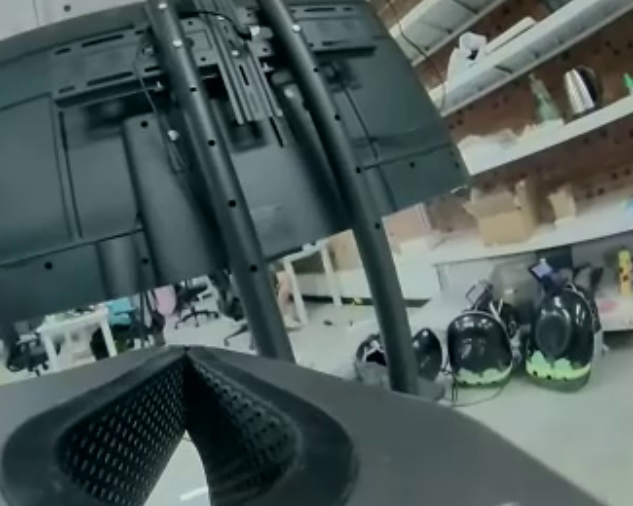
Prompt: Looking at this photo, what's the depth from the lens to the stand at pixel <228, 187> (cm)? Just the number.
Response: 38.1

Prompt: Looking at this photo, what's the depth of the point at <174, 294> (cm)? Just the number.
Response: 277.3

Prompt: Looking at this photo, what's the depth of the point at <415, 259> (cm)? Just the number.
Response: 201.6

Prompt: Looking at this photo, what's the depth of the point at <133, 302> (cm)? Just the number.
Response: 239.2

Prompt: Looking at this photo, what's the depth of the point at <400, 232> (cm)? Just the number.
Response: 265.1

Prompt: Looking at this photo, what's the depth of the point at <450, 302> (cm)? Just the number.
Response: 227.8

